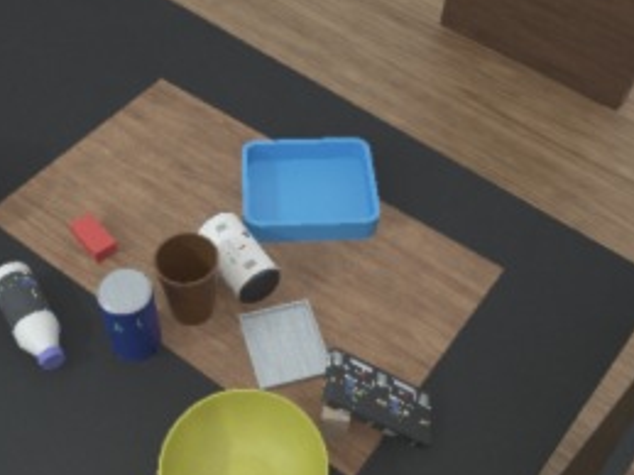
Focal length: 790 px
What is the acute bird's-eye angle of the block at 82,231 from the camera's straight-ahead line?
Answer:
around 46°
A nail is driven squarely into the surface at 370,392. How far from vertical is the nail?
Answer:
around 34°
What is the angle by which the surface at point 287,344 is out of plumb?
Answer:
around 90°
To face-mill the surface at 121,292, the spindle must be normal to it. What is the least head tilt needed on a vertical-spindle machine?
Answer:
around 0°
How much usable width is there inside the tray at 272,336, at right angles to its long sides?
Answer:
around 9.0 centimetres
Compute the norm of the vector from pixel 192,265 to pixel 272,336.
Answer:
around 14.2 centimetres
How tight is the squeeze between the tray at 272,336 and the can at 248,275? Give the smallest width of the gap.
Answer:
around 1.3 centimetres
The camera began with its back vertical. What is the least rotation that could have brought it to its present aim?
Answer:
around 52°
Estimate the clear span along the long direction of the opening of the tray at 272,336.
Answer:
around 10.6 centimetres
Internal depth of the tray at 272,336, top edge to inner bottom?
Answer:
around 1.0 centimetres
